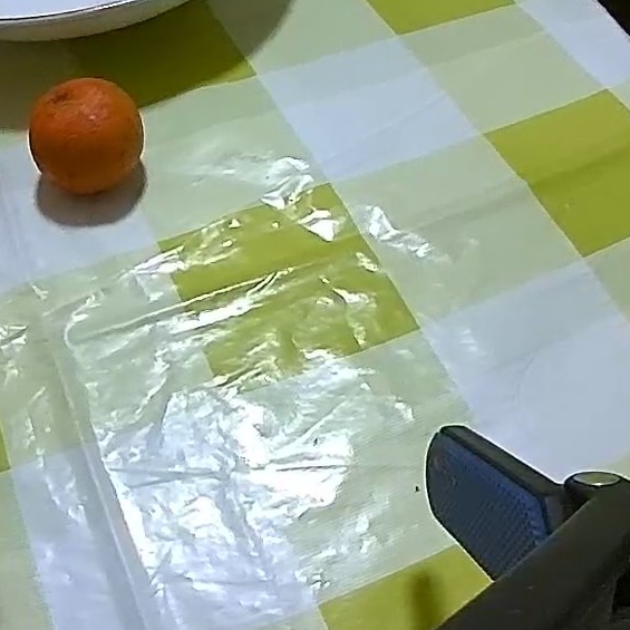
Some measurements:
**Question:** What's the grasp width for the orange near (84, 129)?
**Answer:** 3.3 cm.

**Question:** Tell me how far into the scene the orange near (84, 129) sits, measured from the camera.
**Answer:** 23.1 cm.

